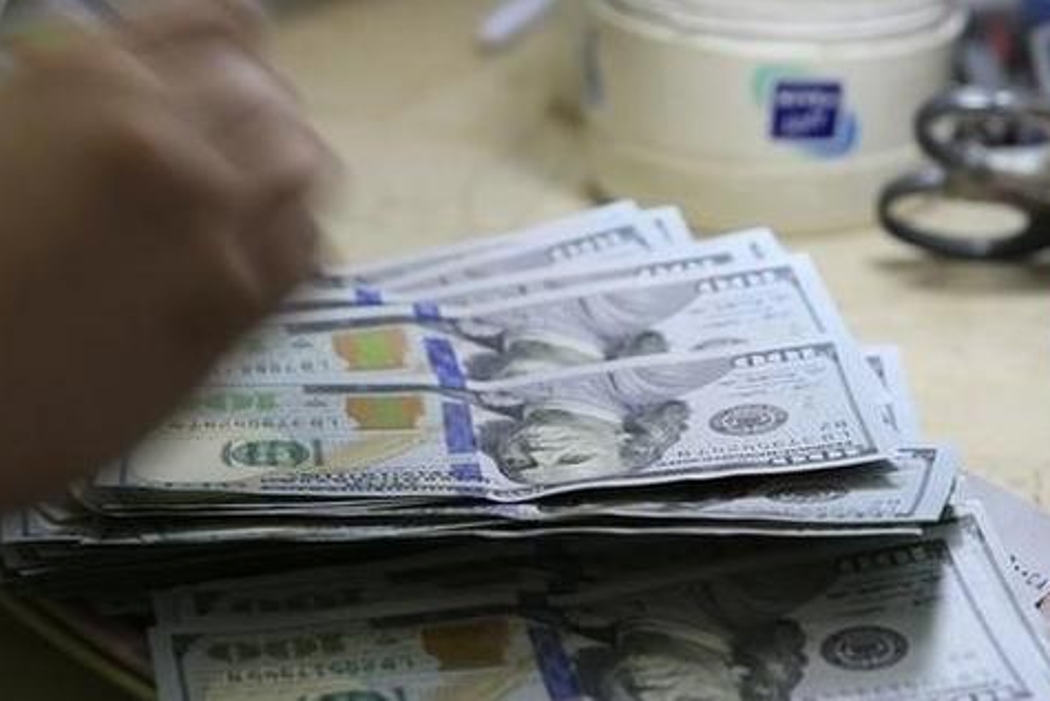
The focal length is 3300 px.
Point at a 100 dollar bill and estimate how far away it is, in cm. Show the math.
Location: (525, 432)
Endpoints: (93, 485), (876, 405)
Span in pixels = √((876 - 93)² + (485 - 405)²) = 787 px
True span ≈ 16.0 cm
Distance from the camera = focal length · true span / span in pixels = 3300 · 16.0 / 787 = 67.1 cm
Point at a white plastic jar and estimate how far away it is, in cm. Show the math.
Location: (763, 67)
Endpoints: (582, 98), (962, 27)
Span in pixels = √((962 - 582)² + (98 - 27)²) = 387 px
True span ≈ 10.1 cm
Distance from the camera = focal length · true span / span in pixels = 3300 · 10.1 / 387 = 86.1 cm
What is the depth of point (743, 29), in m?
0.849
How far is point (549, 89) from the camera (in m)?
0.984
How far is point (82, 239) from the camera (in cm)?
55.1
